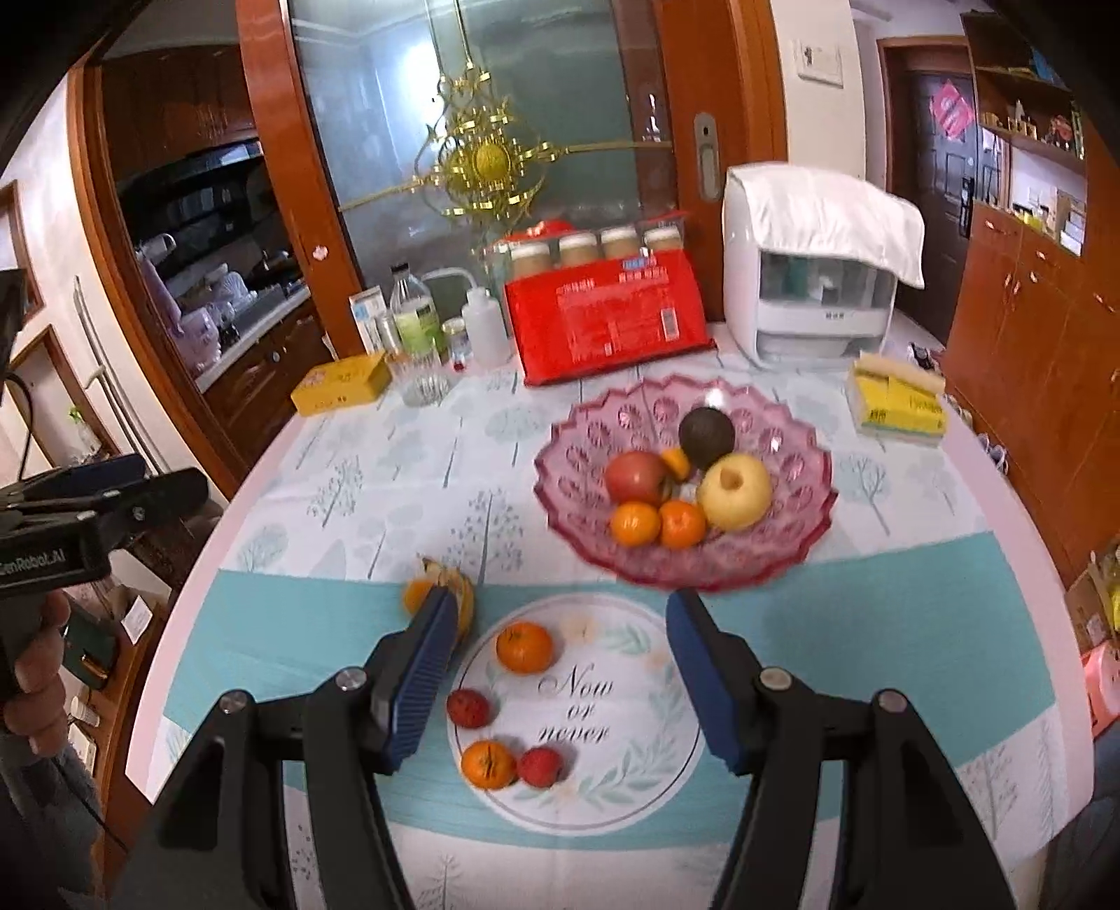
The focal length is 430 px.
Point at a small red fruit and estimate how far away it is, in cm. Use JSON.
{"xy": [468, 709], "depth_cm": 28.0}
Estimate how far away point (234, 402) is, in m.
1.197
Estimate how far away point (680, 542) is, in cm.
36.1
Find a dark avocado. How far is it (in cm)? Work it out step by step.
Pixel: (705, 431)
Endpoints: (689, 412), (722, 456)
Size in pixels = sqrt((722 - 689)**2 + (456 - 412)**2) = 55 px
Physical size ~ 5.2 cm
Distance from the camera = focal length * physical size / size in pixels = 430 * 5.2 / 55 = 40.7 cm
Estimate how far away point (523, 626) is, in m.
0.316
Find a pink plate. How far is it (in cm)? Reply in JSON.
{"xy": [643, 415], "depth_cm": 46.9}
